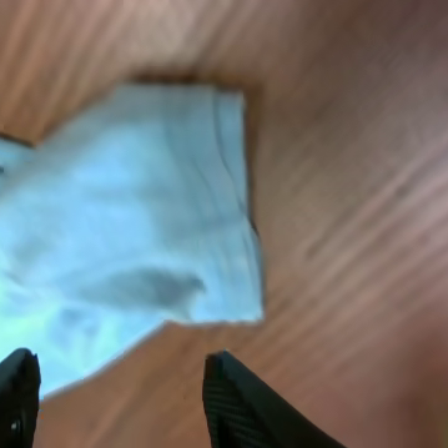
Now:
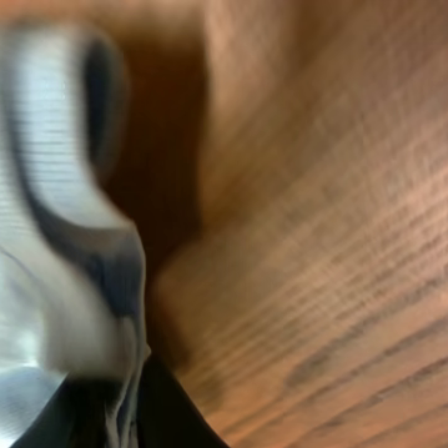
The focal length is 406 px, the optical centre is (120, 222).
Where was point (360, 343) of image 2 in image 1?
[347, 224]
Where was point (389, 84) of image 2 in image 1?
[348, 84]
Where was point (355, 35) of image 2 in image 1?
[330, 63]
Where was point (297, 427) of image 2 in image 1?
[315, 287]
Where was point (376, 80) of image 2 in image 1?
[342, 83]
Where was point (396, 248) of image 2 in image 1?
[360, 166]
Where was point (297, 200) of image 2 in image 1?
[308, 145]
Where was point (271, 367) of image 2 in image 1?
[298, 247]
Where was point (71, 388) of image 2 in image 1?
on the gripper
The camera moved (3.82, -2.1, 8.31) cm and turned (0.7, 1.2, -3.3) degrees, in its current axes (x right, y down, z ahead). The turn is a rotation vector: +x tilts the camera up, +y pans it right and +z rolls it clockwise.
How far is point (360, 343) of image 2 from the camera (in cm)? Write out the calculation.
In image 1: (347, 224)
Lens distortion: small
With the camera's turn undone = (347, 224) rotated by (-0.7, -1.2, 3.3) degrees = (335, 242)
Parallax in y = 242 - 343 = -101 px
Pixels from centre = 242 - 222 = 20 px
Depth = (focal length · move down - pixels from centre · move ahead) / parallax = (406 · (-2.1) - 20 · 8.31) / (-101) = (-852.6 - 166.2) / (-101) = -1018.8 / (-101) = 10.1 cm
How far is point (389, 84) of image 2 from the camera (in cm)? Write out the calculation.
In image 1: (348, 84)
Lens distortion: too large to triangulate
Depth ≈ 7.0 cm
